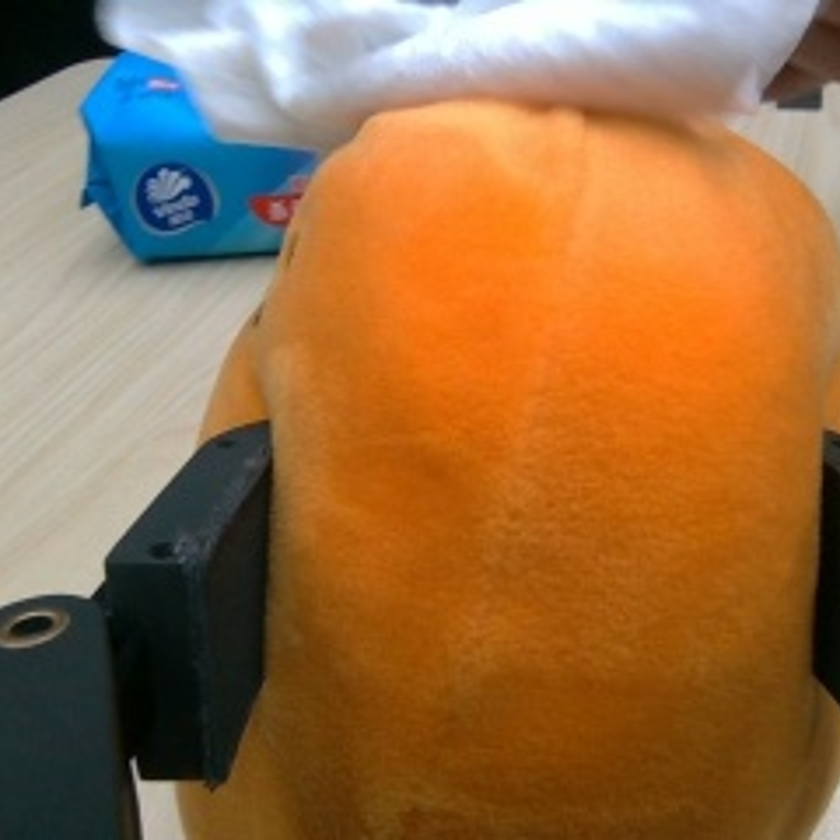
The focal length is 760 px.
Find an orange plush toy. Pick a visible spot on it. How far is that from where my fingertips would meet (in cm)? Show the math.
Where the fingertips would meet: pixel (523, 470), depth ≈ 11.4 cm
Orange plush toy: pixel (544, 358), depth ≈ 6.9 cm
Forward = object depth - fingertip depth = 6.9 - 11.4 = -4.5 cm
Right of the fingertips ≈ -0.2 cm
Down from the fingertips ≈ -1.3 cm
Total distance = √(forward² + right² + down²) = √((-4.5)² + (-0.2)² + (-1.3)²) = 4.7 cm
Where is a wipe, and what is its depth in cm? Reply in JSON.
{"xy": [295, 64], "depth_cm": 10.6}
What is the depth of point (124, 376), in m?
0.273
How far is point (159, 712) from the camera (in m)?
0.065
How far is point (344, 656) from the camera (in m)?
0.071
